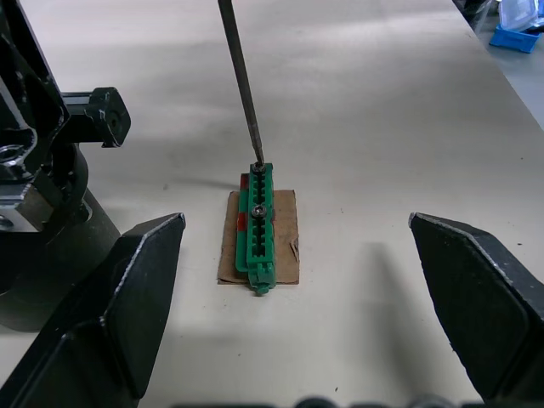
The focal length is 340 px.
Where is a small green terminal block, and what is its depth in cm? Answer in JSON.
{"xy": [256, 261], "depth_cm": 9.8}
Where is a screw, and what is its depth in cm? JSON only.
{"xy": [259, 210], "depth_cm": 11.1}
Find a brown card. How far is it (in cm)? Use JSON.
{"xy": [286, 227], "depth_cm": 12.0}
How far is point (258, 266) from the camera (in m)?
0.099
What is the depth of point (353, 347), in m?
0.094
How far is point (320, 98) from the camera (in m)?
0.172
